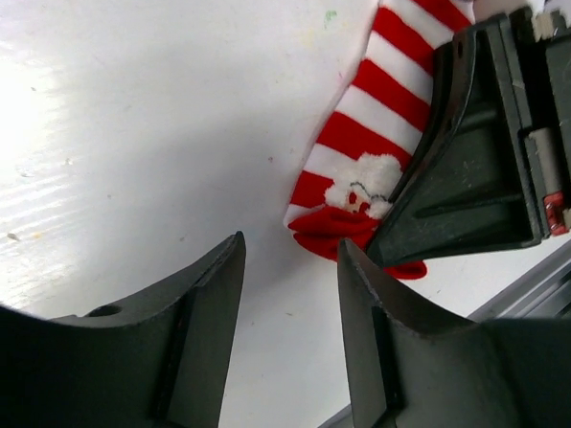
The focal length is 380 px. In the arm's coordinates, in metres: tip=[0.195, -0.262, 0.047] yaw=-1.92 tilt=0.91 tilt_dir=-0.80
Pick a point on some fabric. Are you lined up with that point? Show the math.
Fabric: at (365, 146)
Where the gripper would land, going straight down: (253, 230)
Error right in the picture ≈ 0.064 m
Error up in the picture ≈ 0.044 m
Picture right, in the arm's axes = (cos(yaw), sin(yaw)) = (cos(-1.92), sin(-1.92)) = (-0.342, -0.940)
Picture up, in the arm's axes = (-sin(yaw), cos(yaw)) = (0.940, -0.342)
Move = error right × picture right + error up × picture up = 0.064 × (-0.342, -0.940) + 0.044 × (0.940, -0.342) = (0.019, -0.075) m
Goal = tip + move = (0.195, -0.262) + (0.019, -0.075) = (0.214, -0.337) m
Length of the move = √(0.019² + (-0.075)²) = 0.077 m
Lined up (within 0.02 m)? 0.077 ≥ 0.02, so no
